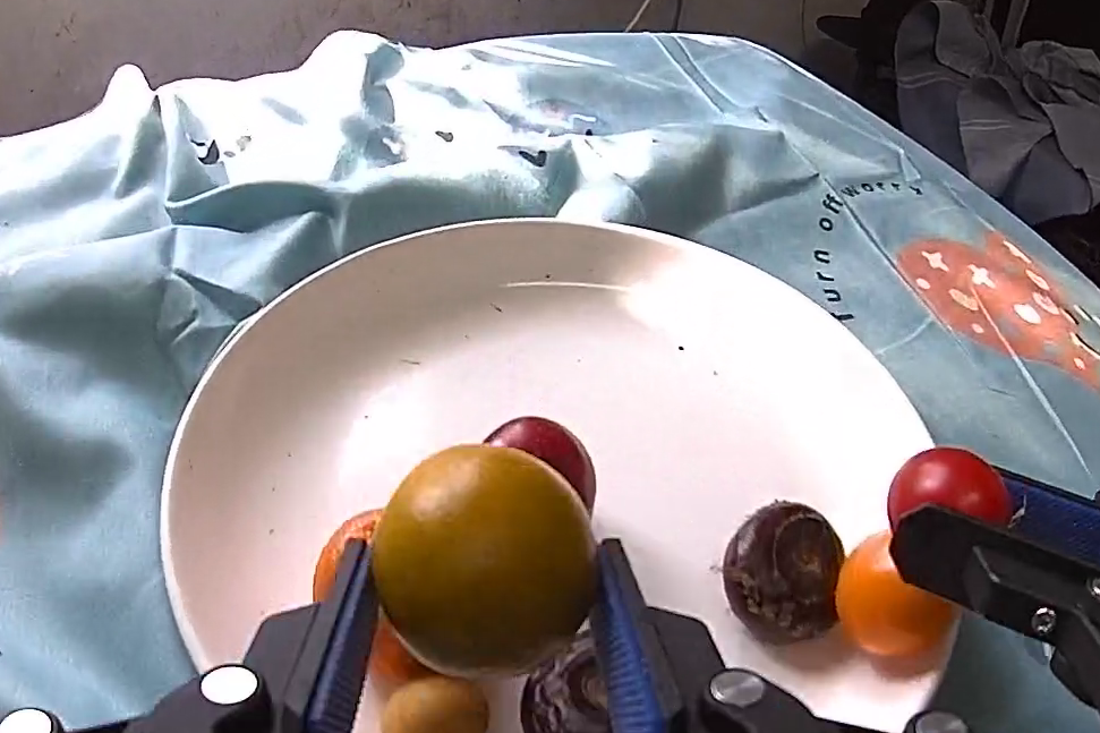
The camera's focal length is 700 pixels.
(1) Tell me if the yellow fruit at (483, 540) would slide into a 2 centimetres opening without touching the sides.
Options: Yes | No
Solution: No
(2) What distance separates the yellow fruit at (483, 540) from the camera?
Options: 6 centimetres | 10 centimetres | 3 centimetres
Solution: 10 centimetres
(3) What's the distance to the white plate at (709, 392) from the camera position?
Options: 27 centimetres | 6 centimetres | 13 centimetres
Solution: 27 centimetres
